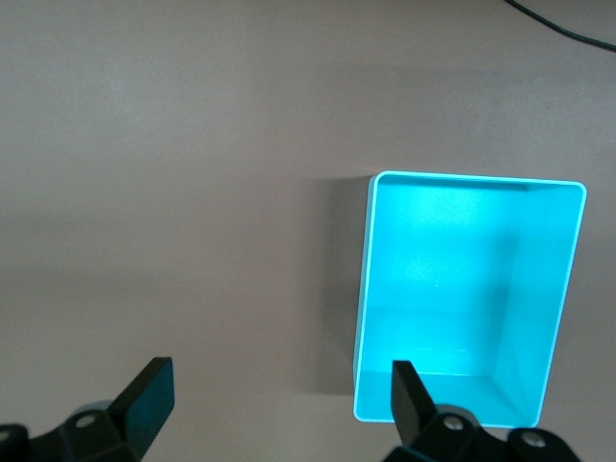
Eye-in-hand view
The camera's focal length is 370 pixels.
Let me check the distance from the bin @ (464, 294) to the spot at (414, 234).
I get 4 inches.
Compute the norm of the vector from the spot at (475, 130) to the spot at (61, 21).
21 inches
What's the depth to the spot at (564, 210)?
Roughly 17 inches.
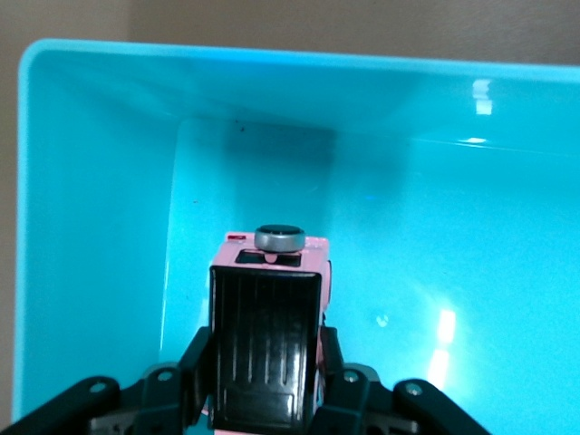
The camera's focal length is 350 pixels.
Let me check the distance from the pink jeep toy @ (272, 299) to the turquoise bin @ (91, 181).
I get 4 inches.
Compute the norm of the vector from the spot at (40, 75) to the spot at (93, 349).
5 inches
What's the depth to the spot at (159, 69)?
Roughly 6 inches.
